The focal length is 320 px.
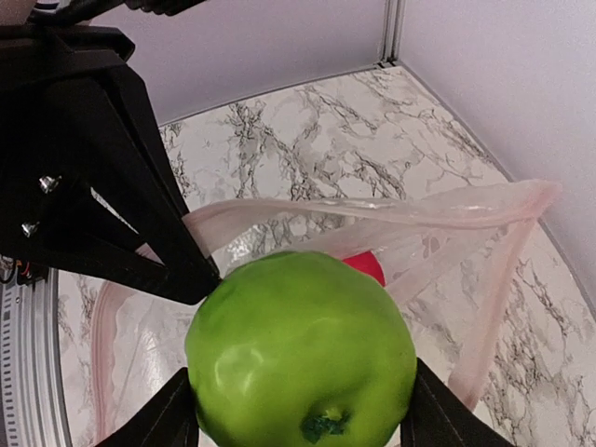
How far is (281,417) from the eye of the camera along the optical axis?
6.8 centimetres

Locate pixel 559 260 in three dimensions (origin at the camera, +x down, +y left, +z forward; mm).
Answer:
(56, -385, 345)

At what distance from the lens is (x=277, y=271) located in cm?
8.8

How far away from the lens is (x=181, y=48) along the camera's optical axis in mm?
514

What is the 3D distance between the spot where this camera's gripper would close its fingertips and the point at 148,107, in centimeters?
10.1

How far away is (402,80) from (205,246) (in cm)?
60.1

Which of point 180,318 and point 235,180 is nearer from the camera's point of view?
point 180,318

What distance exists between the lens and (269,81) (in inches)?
24.90

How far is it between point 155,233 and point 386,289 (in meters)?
0.32

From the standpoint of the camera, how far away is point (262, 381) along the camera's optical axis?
6.9 centimetres

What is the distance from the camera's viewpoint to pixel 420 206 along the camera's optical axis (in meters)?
0.41

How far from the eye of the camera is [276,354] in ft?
0.23

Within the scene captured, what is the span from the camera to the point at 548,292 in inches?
12.77

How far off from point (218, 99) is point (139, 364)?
1.713ft

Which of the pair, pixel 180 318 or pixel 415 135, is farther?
pixel 415 135

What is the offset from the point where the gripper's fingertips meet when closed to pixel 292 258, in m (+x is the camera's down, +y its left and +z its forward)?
(-0.041, 0.000, 0.001)

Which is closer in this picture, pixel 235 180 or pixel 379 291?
pixel 379 291

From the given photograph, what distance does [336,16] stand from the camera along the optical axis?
550 mm

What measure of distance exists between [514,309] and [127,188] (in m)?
0.42

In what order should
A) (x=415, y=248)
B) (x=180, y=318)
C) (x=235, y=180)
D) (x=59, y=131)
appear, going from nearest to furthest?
(x=59, y=131) → (x=180, y=318) → (x=415, y=248) → (x=235, y=180)

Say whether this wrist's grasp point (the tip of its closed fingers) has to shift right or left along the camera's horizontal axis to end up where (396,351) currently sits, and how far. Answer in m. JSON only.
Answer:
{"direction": "right", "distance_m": 0.027}

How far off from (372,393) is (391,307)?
0.03 m

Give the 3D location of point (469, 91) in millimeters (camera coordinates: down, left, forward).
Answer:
(-227, -315, 473)

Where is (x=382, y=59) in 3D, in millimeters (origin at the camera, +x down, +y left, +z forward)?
(-372, -211, 654)

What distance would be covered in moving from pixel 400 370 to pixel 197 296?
6.9 cm

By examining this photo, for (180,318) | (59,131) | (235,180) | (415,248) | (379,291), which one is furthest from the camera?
(235,180)

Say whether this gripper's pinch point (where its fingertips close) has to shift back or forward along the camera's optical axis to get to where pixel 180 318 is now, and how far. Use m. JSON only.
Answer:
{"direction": "forward", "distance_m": 0.260}
